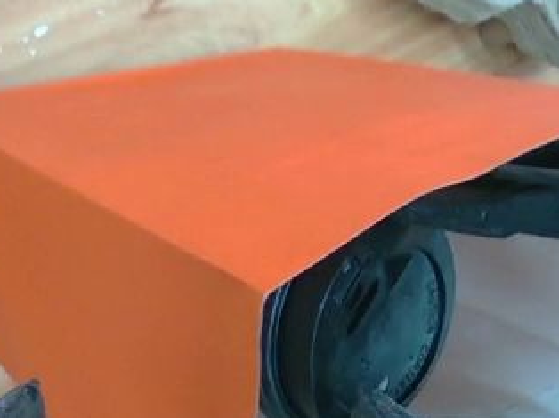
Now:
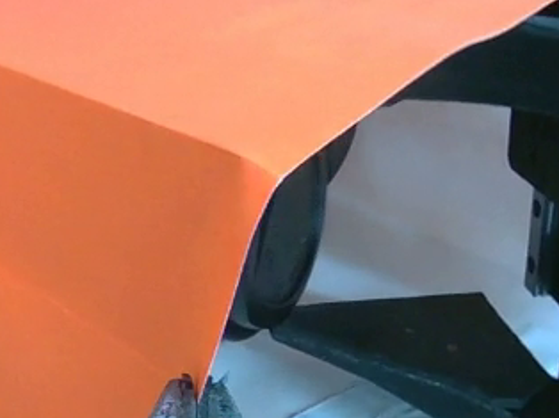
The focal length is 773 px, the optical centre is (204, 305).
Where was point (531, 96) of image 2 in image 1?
moved
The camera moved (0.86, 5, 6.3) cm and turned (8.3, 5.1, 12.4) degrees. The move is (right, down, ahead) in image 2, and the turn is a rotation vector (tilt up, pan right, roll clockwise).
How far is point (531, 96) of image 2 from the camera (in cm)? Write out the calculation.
Match in image 1: it moved, so can't triangulate
Depth ≈ 17.2 cm
